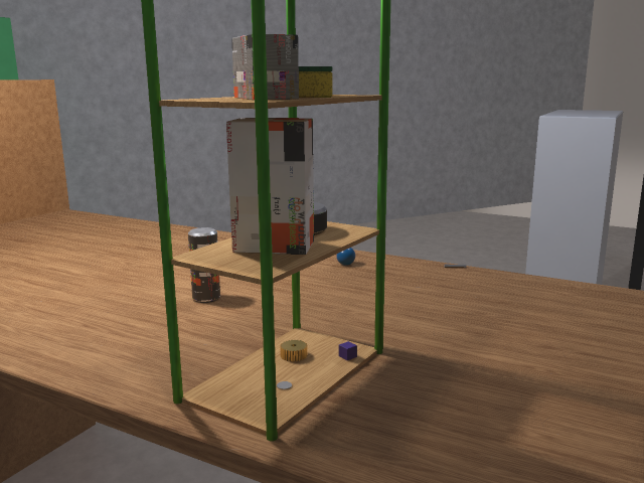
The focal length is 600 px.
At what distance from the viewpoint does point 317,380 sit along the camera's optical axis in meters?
0.819

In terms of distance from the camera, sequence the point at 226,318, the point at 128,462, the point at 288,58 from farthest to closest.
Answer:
1. the point at 128,462
2. the point at 226,318
3. the point at 288,58

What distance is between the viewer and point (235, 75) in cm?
72.2

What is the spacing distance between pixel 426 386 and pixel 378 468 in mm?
192

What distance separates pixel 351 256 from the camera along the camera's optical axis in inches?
51.91

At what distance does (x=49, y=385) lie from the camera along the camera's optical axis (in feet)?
2.699

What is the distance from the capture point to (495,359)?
890 mm

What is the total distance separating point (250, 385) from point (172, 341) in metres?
0.126

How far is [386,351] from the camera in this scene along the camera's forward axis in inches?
36.15

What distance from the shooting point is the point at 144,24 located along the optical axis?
654 mm

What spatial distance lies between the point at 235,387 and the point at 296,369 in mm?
93

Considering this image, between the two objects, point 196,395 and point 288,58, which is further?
point 196,395

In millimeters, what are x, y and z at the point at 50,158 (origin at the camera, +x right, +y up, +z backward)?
(-840, 257, -1859)

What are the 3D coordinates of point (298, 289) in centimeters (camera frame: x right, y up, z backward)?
(-3.8, -7.7, -97.2)

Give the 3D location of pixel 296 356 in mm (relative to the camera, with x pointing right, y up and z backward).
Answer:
(-37, -167, -872)

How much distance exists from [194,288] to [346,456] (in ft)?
1.782

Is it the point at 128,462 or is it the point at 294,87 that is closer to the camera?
the point at 294,87

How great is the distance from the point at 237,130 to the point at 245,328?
0.405 meters

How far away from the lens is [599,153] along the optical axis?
2247 mm

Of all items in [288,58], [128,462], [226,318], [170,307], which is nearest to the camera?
[288,58]

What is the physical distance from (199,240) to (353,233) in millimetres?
362

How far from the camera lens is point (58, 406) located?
0.819 m
